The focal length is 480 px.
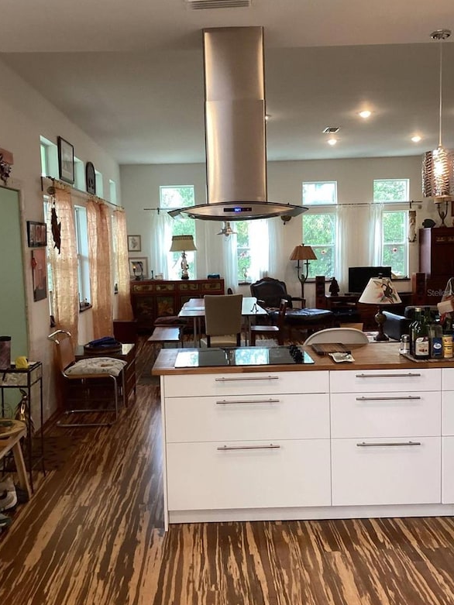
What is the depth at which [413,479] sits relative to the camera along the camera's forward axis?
255cm

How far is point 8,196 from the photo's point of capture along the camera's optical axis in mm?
3566

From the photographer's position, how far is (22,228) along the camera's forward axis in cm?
375

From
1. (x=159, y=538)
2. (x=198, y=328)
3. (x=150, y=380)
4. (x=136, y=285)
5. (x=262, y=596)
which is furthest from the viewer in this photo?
(x=136, y=285)

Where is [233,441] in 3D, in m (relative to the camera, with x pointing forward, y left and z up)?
(2.51, -0.03, -0.72)

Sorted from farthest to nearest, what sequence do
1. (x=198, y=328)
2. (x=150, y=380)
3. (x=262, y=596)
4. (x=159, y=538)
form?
(x=198, y=328), (x=150, y=380), (x=159, y=538), (x=262, y=596)

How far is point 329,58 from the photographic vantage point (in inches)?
151

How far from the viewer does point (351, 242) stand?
862 centimetres

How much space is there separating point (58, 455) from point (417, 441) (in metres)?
2.43

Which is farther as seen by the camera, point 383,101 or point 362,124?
point 362,124

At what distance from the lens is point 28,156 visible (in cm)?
392

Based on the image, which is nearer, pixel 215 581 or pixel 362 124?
pixel 215 581

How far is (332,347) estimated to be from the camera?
9.46ft

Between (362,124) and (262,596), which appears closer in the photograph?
(262,596)

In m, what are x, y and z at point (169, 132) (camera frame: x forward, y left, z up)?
(6.07, 0.73, 2.16)

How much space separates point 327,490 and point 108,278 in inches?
177

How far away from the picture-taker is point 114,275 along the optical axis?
7354mm

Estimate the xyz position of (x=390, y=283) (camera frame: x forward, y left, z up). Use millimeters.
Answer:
(3645, -1226, 147)

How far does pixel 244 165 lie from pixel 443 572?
2.23 metres

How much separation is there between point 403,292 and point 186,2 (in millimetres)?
7277

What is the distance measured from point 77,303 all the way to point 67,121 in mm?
1996

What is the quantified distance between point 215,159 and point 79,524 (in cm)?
214

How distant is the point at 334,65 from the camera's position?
4.00m
